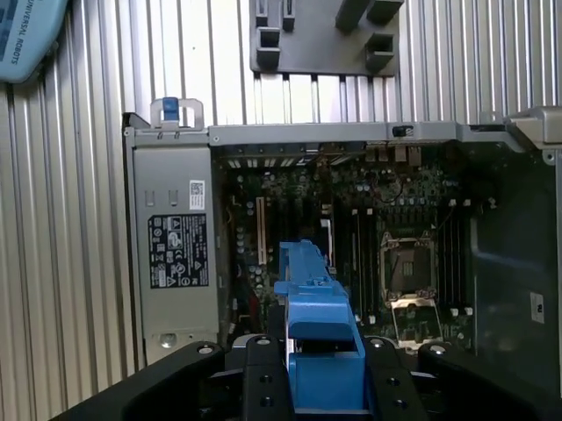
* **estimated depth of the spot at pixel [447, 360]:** 10.9 cm.
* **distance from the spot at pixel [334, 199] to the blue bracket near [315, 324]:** 35.8 cm.
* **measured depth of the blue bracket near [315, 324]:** 11.1 cm.
